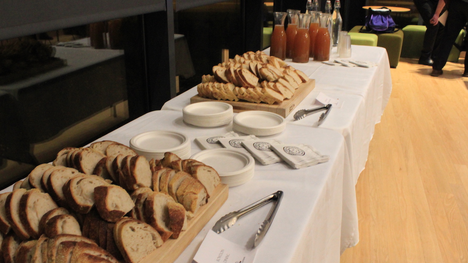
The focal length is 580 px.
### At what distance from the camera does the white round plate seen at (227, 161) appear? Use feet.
5.3 feet

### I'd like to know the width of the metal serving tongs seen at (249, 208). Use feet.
0.3 feet

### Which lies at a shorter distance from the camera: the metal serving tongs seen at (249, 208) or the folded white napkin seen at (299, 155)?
The metal serving tongs

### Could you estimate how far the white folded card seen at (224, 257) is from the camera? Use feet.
4.1 feet

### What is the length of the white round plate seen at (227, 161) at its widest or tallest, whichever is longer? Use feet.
0.6 feet

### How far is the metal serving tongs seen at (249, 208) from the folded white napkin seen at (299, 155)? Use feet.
1.1 feet

